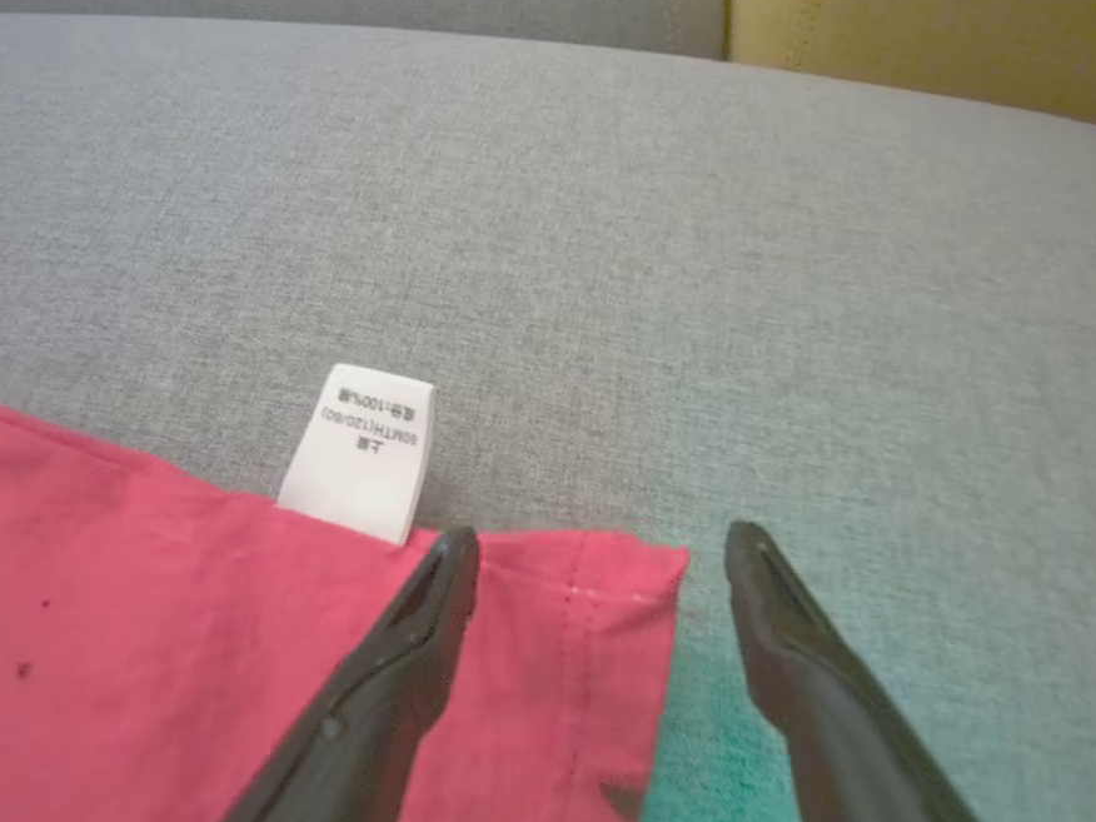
What's the actual width across the white label located at column 358, row 451, in meters? My estimate is 0.026 metres.
